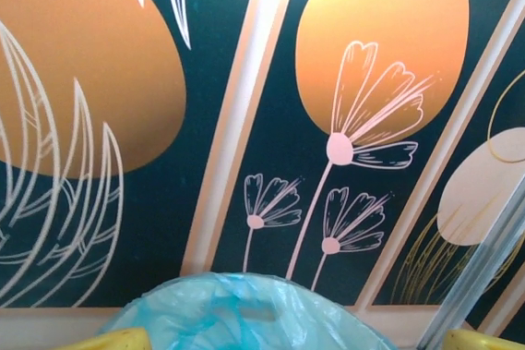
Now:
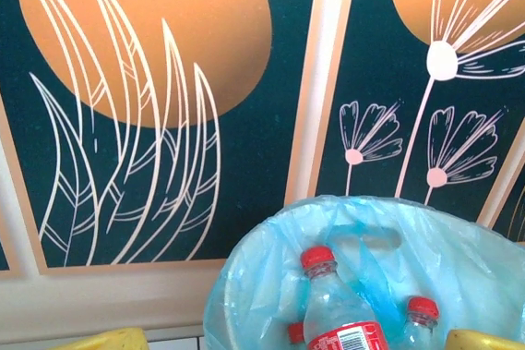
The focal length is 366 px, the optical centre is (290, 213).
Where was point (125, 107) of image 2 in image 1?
[22, 153]
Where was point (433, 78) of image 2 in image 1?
[331, 162]
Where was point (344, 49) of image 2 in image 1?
[253, 129]
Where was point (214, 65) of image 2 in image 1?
[124, 126]
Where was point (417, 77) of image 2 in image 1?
[317, 159]
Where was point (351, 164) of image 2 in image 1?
[253, 228]
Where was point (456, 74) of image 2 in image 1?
[351, 161]
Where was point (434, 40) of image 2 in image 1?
[333, 131]
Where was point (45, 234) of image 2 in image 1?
out of view
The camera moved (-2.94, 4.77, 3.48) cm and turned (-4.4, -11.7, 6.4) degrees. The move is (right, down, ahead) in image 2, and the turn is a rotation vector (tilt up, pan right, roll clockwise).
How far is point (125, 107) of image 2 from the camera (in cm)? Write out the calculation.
In image 1: (22, 153)
Lens distortion: small
With the camera's turn undone = (22, 153) rotated by (4.4, 11.7, -6.4) degrees = (115, 156)
Shift in y = 156 − 107 = 49 px
Pixels from centre = 156 − 213 = -57 px
Depth = (focal length × move down − pixels from centre × move ahead) / shift = (366 × 4.77 − (-57) × 3.48) / 49 = (1745.82 − (-198.36)) / 49 = 1944.18 / 49 = 39.7 cm
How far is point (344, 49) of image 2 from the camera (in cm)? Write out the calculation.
In image 1: (253, 129)
Lens distortion: small
With the camera's turn undone = (253, 129) rotated by (4.4, 11.7, -6.4) degrees = (317, 100)
Shift in y = 100 − 49 = 51 px
Pixels from centre = 100 − 213 = -113 px
Depth = (focal length × move down − pixels from centre × move ahead) / shift = (366 × 4.77 − (-113) × 3.48) / 51 = (1745.82 − (-393.24)) / 51 = 2139.06 / 51 = 41.9 cm
